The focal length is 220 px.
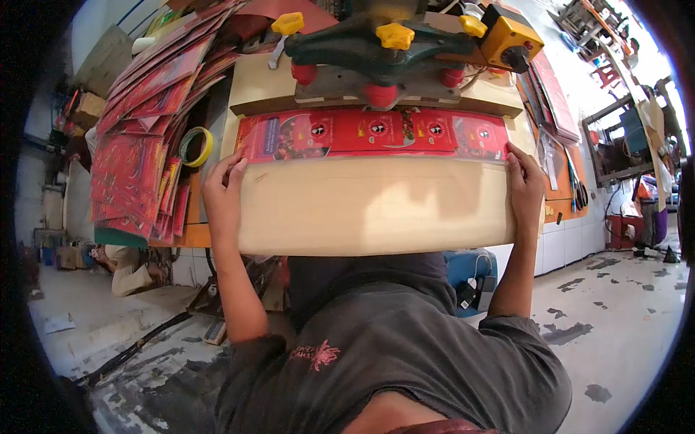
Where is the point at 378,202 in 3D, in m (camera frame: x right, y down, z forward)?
(0.037, -0.015, 0.362)

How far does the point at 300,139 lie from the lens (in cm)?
37.0

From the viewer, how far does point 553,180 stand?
0.362 m

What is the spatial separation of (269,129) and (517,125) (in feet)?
1.737

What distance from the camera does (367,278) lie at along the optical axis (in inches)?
19.35

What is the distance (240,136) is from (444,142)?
38.5 centimetres

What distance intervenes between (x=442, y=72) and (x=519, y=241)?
331 mm

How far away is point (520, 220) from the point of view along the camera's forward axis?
0.330m

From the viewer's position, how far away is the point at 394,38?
0.525 ft

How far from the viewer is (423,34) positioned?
0.650ft

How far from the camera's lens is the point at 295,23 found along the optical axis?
169mm

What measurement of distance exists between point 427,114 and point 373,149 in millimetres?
132

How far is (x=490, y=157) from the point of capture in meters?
0.363

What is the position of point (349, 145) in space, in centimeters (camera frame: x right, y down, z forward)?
(-1.1, -11.2, 36.6)

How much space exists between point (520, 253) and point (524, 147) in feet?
0.752

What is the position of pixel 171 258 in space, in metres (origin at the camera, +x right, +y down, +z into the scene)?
(-1.367, 0.348, 1.199)

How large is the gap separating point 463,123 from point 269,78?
0.404 metres

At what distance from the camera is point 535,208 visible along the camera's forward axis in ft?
1.021
